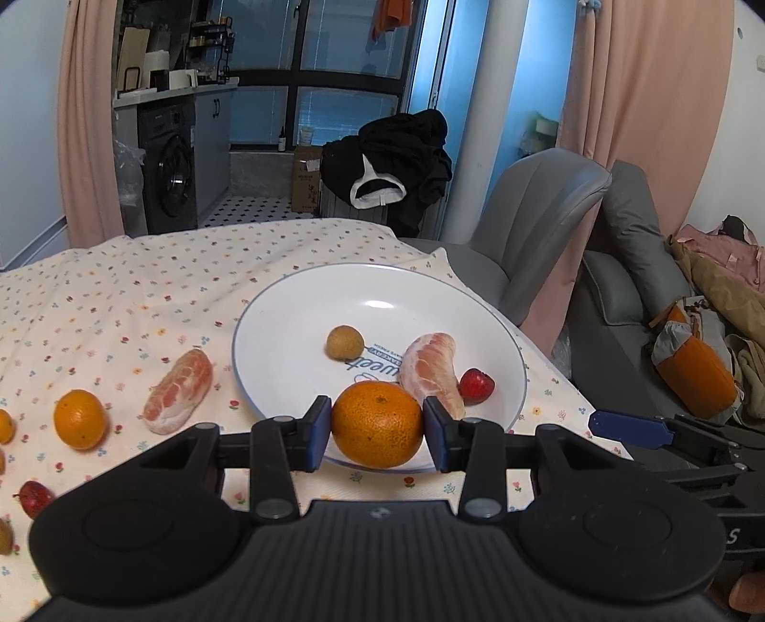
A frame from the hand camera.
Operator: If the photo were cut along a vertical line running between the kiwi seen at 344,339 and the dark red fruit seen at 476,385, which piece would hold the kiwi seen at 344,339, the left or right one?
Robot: Left
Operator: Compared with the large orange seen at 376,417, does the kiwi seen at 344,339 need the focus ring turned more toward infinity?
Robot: Yes
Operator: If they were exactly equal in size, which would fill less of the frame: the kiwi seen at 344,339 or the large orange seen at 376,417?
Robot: The kiwi
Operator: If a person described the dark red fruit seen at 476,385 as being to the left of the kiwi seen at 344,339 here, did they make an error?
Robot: Yes
